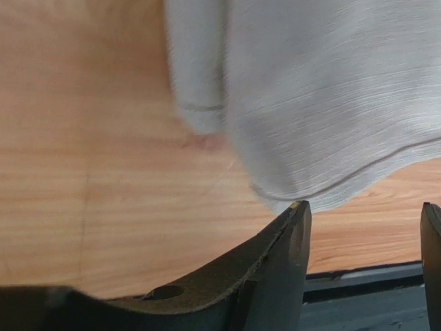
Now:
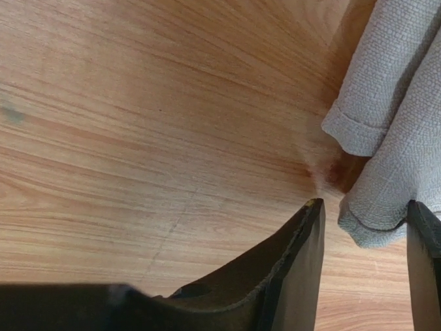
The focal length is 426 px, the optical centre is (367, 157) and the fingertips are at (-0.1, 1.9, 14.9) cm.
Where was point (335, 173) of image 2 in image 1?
[209, 141]
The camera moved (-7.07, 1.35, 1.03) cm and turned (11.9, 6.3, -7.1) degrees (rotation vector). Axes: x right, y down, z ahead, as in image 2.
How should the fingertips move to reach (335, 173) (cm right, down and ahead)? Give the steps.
Match in image 1: (209, 141)
Lens distortion: small
Without the rotation = (209, 141) rotated by (-11.9, -6.3, 7.1) degrees = (149, 208)
Parallax in x = 149 - 335 = -186 px
Pixels from centre = 149 - 367 = -218 px
Depth = (focal length · move right - pixels from centre · move ahead) / parallax = (426 · (-7.07) - (-218) · 1.03) / (-186) = (-3011.82 - (-224.54)) / (-186) = -2787.28 / (-186) = 15.0 cm
Right of the camera = (x - centre x) · depth / focal length = (335 - 367) · 15.0 / 426 = -1.1 cm
Down from the camera = (y - centre y) · depth / focal length = (173 - 157) · 15.0 / 426 = 0.6 cm
From the fingertips = (right, down, depth) - fingertips = (-1.1, 0.6, 15.0) - (-0.1, 1.9, 14.9) = (-1.0, -1.3, 0.1) cm
If I closed now, would that point be between the fingertips? maybe
